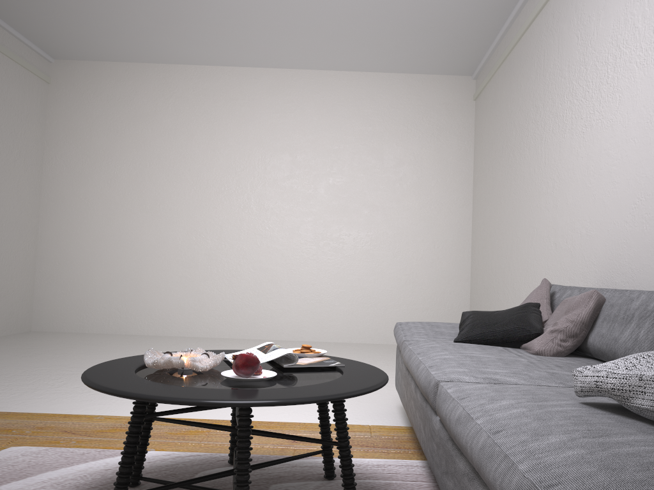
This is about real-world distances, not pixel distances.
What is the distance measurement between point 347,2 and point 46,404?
3.97 meters

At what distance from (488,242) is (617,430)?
15.7ft

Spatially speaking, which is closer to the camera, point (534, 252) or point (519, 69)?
point (534, 252)

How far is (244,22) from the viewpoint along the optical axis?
5.55 m

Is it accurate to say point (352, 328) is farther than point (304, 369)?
Yes

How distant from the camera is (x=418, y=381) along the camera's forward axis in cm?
217

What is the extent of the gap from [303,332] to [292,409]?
133 inches

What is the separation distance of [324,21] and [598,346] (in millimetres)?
4235

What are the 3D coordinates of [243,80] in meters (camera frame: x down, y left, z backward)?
(-1.97, 1.26, -6.73)

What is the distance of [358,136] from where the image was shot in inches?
264

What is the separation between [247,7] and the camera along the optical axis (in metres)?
5.22

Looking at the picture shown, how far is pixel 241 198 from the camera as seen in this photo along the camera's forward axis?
665 cm

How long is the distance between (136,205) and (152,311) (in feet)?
4.12

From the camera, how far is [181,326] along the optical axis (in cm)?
657

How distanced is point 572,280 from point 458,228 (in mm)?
3037

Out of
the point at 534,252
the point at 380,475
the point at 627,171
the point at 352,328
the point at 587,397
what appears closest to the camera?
the point at 587,397

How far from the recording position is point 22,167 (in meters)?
6.23

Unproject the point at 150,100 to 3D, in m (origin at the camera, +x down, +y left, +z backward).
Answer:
(-1.72, 2.36, -6.71)

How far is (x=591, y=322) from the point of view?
243 centimetres

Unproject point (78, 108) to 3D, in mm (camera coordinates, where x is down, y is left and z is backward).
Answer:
(-1629, 3213, -6698)

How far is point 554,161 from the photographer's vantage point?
4064 mm

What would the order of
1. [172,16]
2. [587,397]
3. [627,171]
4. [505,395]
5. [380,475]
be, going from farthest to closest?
[172,16] > [627,171] > [380,475] > [505,395] > [587,397]

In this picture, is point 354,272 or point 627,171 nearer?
point 627,171
